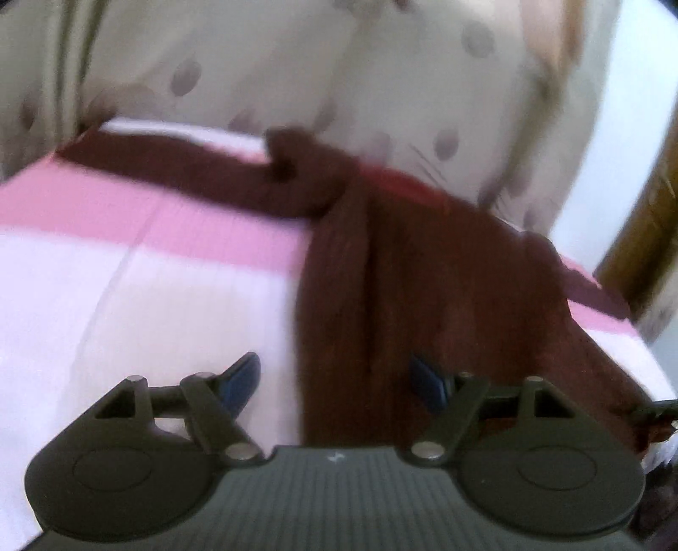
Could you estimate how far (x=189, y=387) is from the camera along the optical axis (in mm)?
87

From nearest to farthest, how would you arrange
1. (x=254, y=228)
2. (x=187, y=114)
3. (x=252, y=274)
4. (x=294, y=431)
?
(x=294, y=431)
(x=252, y=274)
(x=254, y=228)
(x=187, y=114)

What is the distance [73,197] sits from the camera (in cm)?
23.5

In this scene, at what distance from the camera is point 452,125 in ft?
1.78

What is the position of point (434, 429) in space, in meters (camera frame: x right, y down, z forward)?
(0.023, 0.036, 0.067)

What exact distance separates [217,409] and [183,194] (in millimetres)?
287

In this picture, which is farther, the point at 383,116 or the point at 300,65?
the point at 383,116

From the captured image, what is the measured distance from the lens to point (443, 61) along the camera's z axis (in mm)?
456

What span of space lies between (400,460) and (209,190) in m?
0.32

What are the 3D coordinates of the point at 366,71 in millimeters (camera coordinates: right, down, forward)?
(50, -352, 464)

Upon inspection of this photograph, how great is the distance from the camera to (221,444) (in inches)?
2.37

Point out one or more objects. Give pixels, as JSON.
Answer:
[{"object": "dark maroon garment", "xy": [424, 271]}]

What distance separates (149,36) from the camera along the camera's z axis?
0.35 m

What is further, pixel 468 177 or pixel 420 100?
pixel 468 177

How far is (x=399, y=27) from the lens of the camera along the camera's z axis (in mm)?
410

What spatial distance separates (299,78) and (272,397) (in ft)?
1.65

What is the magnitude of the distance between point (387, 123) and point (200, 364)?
52.4cm

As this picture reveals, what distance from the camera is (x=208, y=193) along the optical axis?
1.009 ft
